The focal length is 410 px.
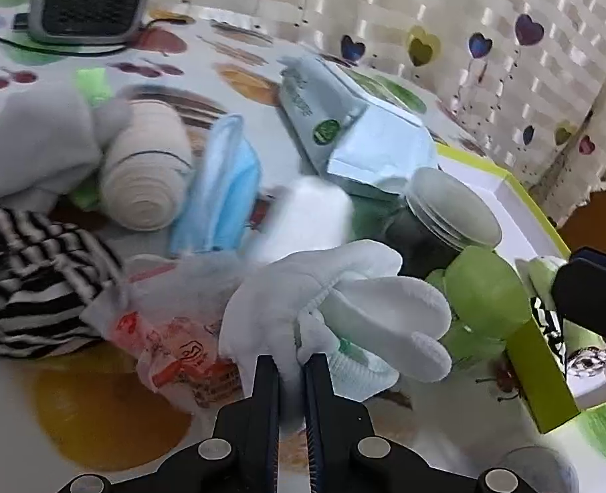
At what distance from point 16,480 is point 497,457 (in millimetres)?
234

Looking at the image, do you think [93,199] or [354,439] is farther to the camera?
[93,199]

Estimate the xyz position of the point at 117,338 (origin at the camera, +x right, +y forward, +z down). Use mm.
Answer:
(-63, 127, 31)

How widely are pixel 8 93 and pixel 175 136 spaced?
0.169m

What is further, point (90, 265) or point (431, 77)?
point (431, 77)

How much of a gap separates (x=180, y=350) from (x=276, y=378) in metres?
0.039

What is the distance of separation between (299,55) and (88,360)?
0.499m

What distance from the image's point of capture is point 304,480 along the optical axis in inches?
5.84

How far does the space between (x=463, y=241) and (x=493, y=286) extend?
3.7cm

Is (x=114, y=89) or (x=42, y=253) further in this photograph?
(x=114, y=89)

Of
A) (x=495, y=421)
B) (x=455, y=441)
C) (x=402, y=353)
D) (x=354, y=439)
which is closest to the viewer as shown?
(x=354, y=439)

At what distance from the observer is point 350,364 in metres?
0.124

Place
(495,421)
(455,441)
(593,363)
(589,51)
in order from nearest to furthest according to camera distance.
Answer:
(455,441)
(495,421)
(593,363)
(589,51)

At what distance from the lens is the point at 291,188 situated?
0.236 m

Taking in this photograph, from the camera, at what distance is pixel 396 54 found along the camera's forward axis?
673 millimetres

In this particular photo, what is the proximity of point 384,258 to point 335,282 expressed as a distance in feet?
0.072

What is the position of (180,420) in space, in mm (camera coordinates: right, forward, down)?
(-48, 146, 68)

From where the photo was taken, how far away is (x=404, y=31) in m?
0.640

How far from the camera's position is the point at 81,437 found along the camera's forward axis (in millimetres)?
124

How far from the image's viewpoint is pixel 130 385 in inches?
5.79

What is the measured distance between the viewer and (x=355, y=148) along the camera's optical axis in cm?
27.3

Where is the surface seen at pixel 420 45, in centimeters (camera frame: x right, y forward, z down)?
(21.5, 66.6, -36.4)

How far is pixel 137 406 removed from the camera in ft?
0.467
